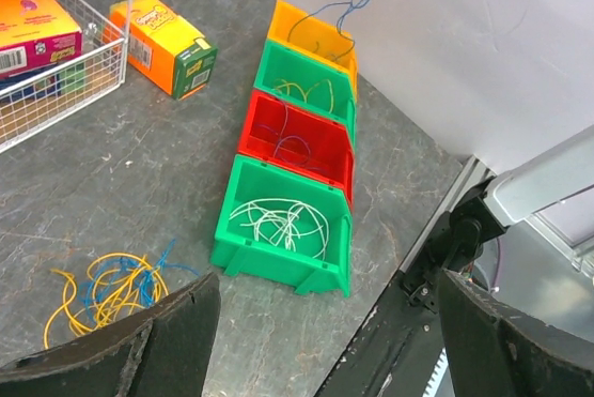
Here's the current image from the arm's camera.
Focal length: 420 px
Query: To find the orange box at (31,34) in a copy of this photo flipped top-to-bottom, should you look on the left or right?
Result: left
Query: Moving the orange box at (31,34) away from the photo's centre by pushing: which side is the pusher on, left or right?
Result: right
